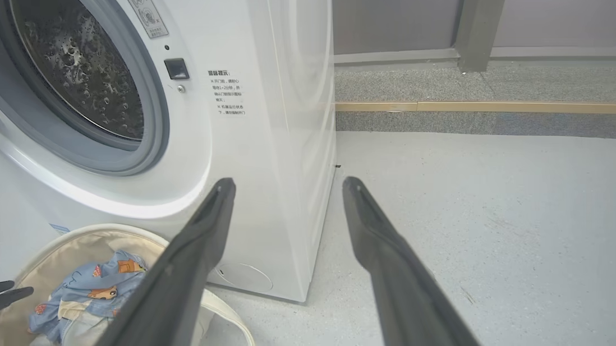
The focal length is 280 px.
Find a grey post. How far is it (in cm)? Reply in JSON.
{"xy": [484, 20], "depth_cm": 89.6}
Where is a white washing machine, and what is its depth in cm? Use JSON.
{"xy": [135, 63], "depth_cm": 29.4}
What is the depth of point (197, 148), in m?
0.348
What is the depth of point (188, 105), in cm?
31.4
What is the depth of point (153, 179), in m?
0.422
